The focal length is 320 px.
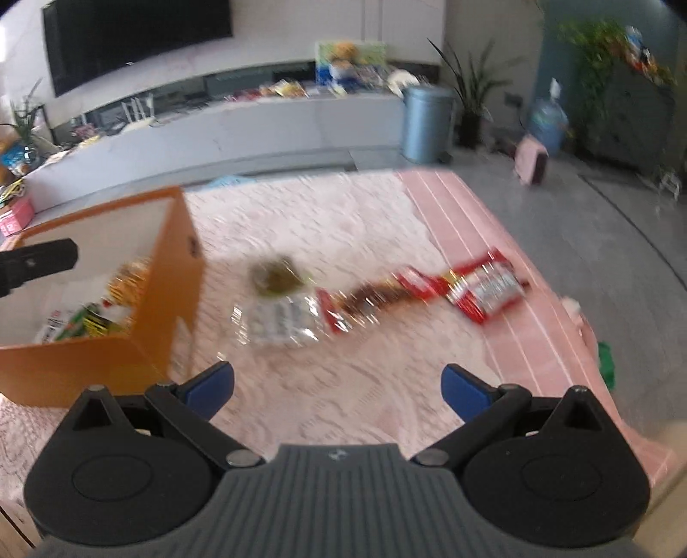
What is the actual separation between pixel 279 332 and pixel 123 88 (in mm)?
1989

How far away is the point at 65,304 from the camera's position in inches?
13.44

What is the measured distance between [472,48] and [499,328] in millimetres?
2016

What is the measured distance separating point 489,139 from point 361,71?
0.929 metres

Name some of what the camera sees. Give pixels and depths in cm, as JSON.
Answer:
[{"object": "pale label", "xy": [279, 322], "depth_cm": 31.2}, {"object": "red snack packets", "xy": [485, 288], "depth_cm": 33.0}]

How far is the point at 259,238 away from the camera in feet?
1.422

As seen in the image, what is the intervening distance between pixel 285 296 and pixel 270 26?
5.631 ft

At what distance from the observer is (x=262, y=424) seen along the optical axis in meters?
0.257

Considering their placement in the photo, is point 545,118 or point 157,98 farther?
point 545,118

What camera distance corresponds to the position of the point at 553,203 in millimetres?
1309

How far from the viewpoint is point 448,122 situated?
138.3 centimetres

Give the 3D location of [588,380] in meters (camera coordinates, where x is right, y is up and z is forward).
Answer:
(0.276, -0.101, 0.266)

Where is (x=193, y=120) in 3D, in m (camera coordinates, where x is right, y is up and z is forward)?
(-0.749, 0.866, 1.372)

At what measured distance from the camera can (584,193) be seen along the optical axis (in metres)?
1.431

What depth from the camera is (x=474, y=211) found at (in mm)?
487

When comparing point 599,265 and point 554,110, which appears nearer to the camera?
point 599,265

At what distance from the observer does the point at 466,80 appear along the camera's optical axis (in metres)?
1.546

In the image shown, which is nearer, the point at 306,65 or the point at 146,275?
the point at 146,275
